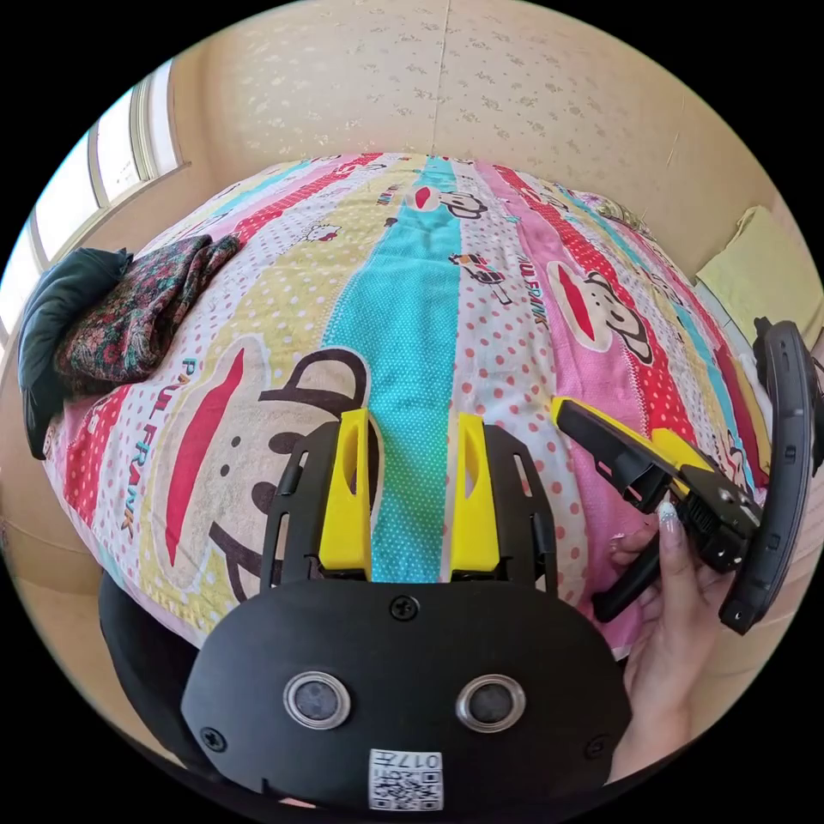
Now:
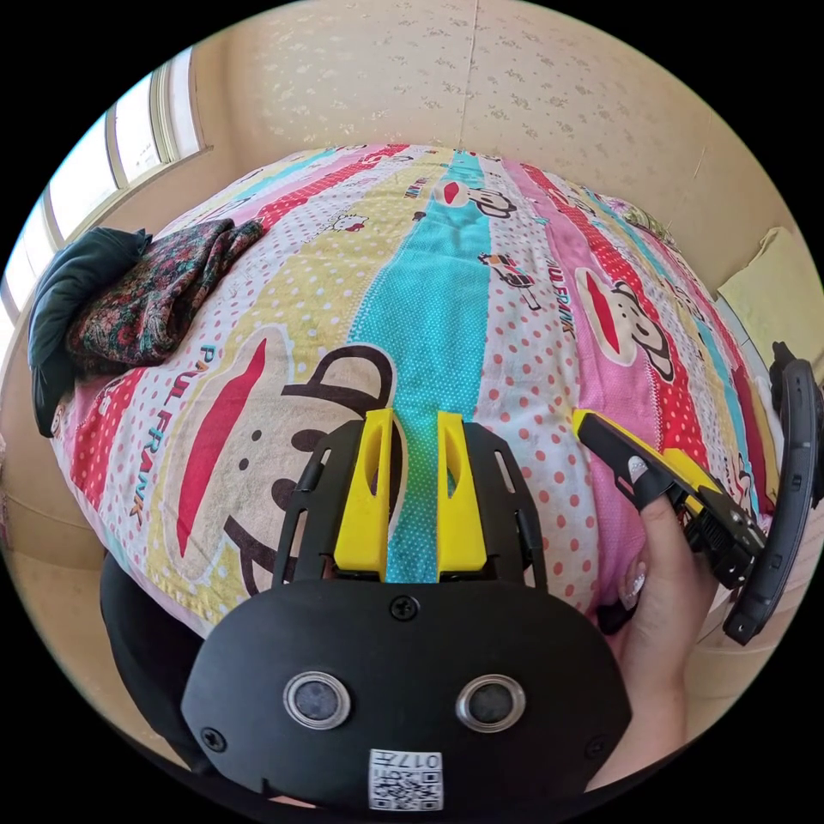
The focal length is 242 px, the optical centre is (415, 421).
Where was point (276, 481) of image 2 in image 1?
[256, 484]
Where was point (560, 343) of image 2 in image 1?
[533, 334]
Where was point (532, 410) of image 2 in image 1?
[507, 401]
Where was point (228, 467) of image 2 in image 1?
[210, 474]
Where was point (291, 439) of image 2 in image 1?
[268, 442]
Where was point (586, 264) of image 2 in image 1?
[558, 258]
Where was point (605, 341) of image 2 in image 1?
[579, 329]
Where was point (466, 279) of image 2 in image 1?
[436, 279]
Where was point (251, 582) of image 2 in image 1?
[238, 587]
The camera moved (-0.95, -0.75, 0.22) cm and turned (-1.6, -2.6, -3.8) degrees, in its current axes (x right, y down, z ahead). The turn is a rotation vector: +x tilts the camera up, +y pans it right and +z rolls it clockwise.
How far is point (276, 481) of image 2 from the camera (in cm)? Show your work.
Match in image 1: (256, 484)
Lens distortion: too large to triangulate
Depth: about 12.8 cm
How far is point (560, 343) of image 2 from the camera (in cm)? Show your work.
Match in image 1: (533, 334)
Lens distortion: too large to triangulate
Depth: about 21.0 cm
